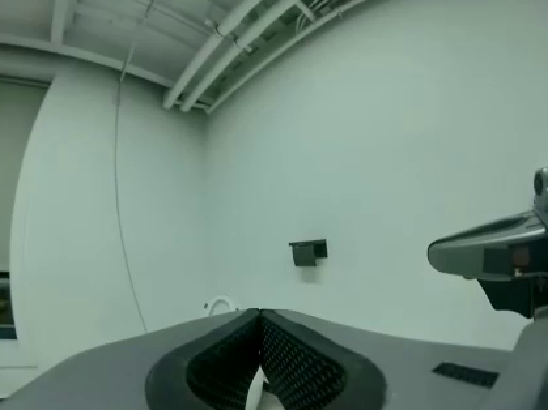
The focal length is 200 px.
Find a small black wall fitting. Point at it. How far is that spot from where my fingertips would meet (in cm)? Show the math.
Where the fingertips would meet: pixel (271, 303), depth ≈ 11.0 cm
Small black wall fitting: pixel (308, 251), depth ≈ 100.3 cm
Ahead = object depth - fingertip depth = 100.3 - 11.0 = 89.3 cm
Right of the fingertips ≈ 25.3 cm
Down from the fingertips ≈ 14.8 cm
Total distance = √(ahead² + right² + down²) = √(89.3² + 25.3² + 14.8²) = 94.0 cm
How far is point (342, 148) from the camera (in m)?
1.00
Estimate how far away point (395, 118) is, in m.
0.80
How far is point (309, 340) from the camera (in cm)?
7.3
